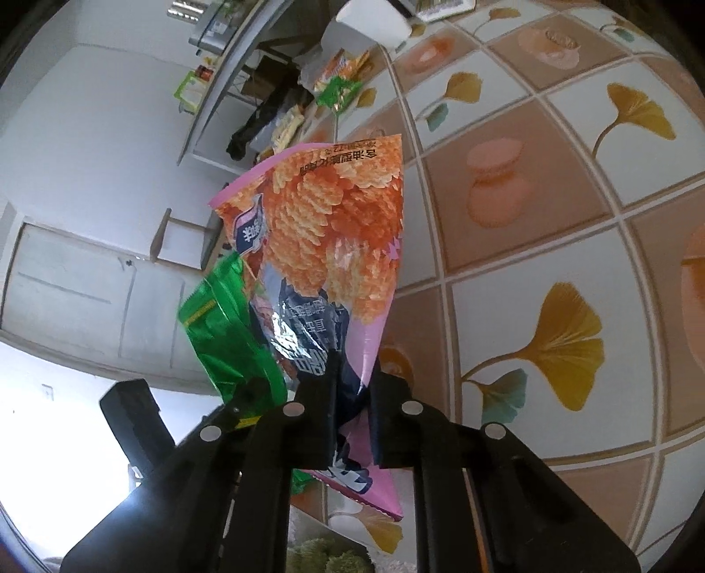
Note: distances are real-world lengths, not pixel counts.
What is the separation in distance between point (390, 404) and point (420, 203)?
15.3cm

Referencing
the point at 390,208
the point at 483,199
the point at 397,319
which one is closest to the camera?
the point at 390,208

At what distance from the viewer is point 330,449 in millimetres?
68

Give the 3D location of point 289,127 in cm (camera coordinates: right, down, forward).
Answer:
(-11.2, -30.6, 43.2)

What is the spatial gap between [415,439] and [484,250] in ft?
0.384

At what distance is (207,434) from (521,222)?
174mm

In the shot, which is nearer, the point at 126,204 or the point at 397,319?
the point at 397,319

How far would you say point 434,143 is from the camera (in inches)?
7.52

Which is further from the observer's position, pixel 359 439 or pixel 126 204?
pixel 126 204

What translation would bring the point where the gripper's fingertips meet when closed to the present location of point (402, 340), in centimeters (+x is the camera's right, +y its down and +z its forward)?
(3.4, -0.4, 4.6)

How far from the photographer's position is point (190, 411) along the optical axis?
146.8 cm

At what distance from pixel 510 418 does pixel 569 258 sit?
0.284ft

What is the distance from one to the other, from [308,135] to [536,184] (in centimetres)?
38.7

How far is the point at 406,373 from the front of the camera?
6.53 inches

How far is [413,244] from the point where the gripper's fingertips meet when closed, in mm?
101

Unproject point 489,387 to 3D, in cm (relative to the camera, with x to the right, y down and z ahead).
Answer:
(7.4, 5.0, 12.3)

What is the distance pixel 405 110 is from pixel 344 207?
0.679 feet

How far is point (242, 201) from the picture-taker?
133mm

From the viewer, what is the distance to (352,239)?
0.324ft

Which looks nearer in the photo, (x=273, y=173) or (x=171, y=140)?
(x=273, y=173)

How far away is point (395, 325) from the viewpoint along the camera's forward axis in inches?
7.21

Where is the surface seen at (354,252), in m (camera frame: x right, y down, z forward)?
(0.002, -0.014, 0.098)

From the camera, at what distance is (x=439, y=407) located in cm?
14.2

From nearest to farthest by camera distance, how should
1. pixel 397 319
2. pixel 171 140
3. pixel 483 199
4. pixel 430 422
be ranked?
pixel 430 422, pixel 483 199, pixel 397 319, pixel 171 140

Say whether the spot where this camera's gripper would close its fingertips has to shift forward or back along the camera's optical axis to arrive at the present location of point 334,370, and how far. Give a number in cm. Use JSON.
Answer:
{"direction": "back", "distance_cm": 3.0}

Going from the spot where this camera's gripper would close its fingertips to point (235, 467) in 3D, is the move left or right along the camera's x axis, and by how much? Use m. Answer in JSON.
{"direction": "left", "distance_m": 0.035}

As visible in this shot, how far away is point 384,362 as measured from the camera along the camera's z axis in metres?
0.182
